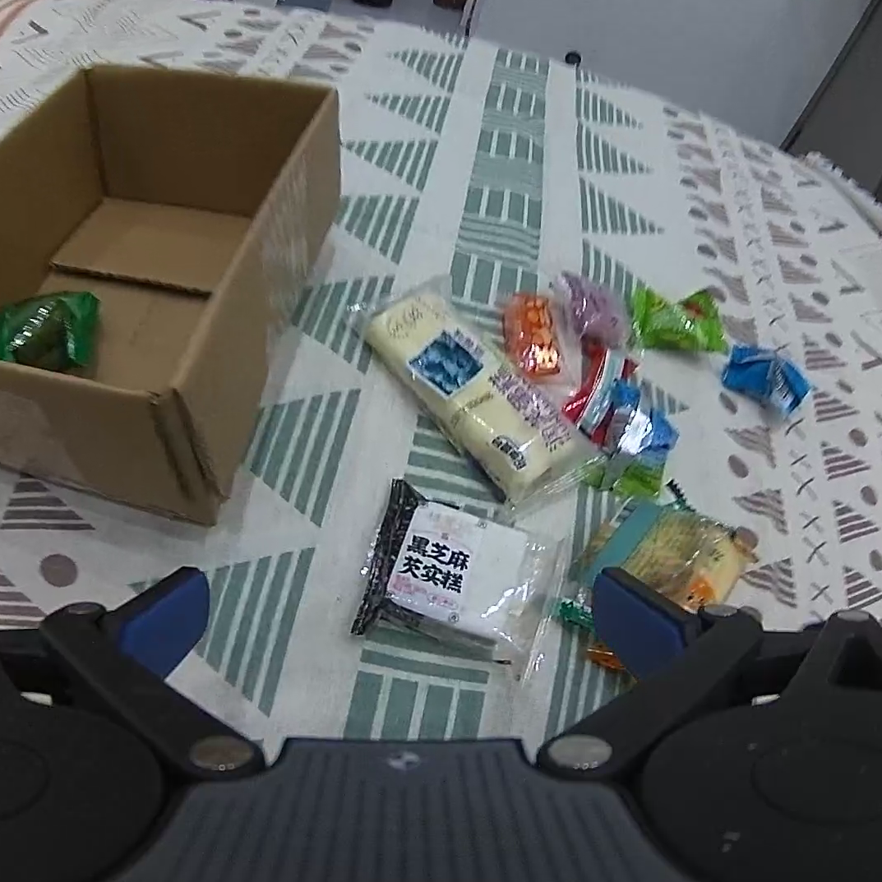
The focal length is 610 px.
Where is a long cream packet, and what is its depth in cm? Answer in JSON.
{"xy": [466, 396], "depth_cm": 27.5}
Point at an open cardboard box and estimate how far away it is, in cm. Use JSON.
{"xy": [212, 339], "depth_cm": 17.6}
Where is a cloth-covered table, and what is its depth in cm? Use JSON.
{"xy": [778, 225], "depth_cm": 45.3}
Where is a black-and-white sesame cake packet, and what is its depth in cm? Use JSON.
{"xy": [450, 570], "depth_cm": 23.3}
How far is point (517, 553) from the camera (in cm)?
24.6
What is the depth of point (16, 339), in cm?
22.9
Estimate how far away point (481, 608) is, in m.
0.229
